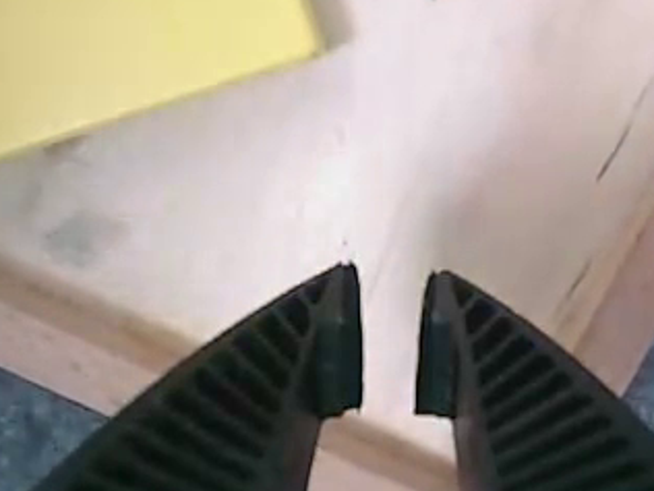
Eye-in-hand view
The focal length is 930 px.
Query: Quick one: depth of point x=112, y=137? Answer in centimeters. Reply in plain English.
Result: From where the picture was taken, point x=112, y=137 is about 14.4 cm away.
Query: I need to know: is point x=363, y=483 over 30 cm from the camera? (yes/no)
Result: no
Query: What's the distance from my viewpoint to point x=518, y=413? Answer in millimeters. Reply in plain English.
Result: Point x=518, y=413 lies at roughly 97 mm from the camera.
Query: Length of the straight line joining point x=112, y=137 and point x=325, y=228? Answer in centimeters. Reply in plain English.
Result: Point x=112, y=137 and point x=325, y=228 sit about 3.5 cm from each other.
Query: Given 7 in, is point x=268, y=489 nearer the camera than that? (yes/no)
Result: yes
